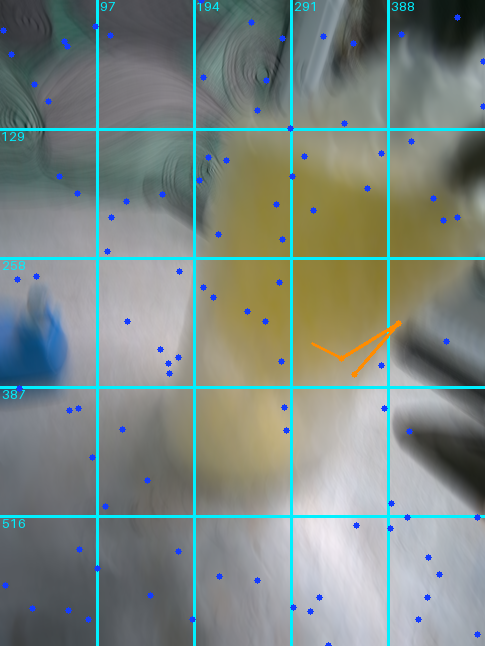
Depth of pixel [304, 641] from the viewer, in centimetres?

approx. 12.2 cm

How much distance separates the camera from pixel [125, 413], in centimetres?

approx. 18.7 cm

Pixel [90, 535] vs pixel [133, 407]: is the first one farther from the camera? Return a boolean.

false

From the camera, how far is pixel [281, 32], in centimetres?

approx. 61.0 cm

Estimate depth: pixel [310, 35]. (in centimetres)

approx. 36.7 cm

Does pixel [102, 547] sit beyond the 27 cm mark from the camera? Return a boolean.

false

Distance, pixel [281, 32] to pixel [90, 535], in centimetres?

approx. 88.6 cm

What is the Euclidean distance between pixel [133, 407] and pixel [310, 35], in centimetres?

approx. 49.2 cm

